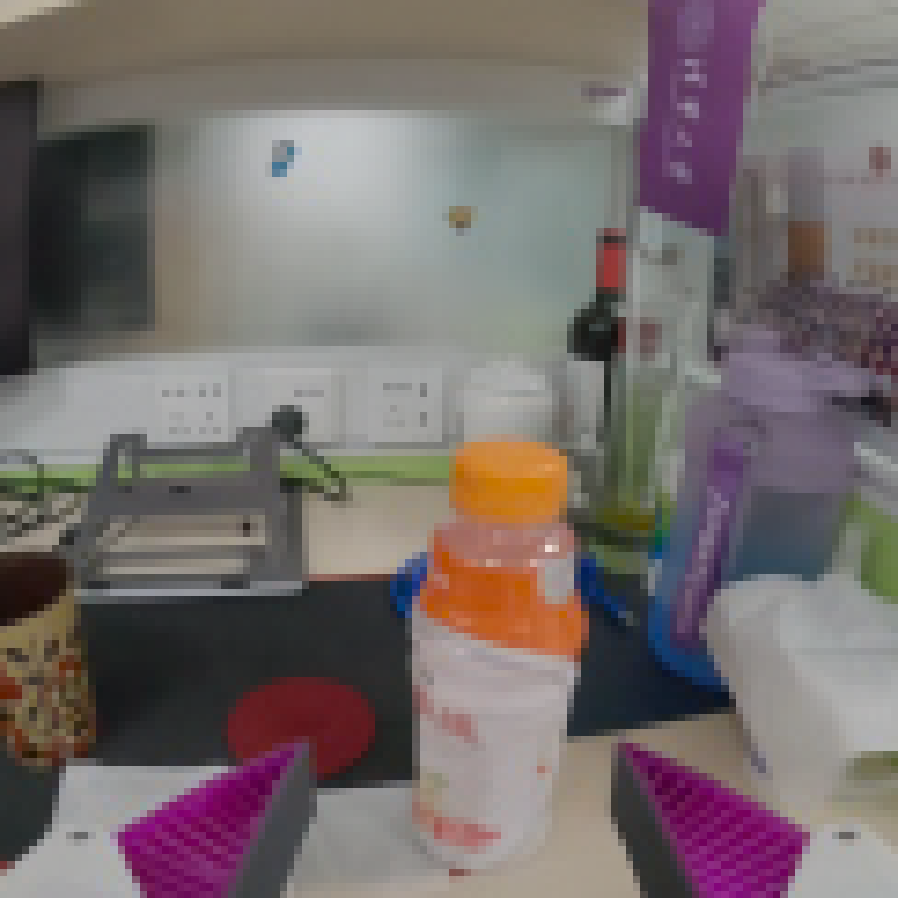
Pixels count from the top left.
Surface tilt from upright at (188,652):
89 deg
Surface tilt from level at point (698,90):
89 deg
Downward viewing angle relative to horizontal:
19 deg
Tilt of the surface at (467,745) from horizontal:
89 deg
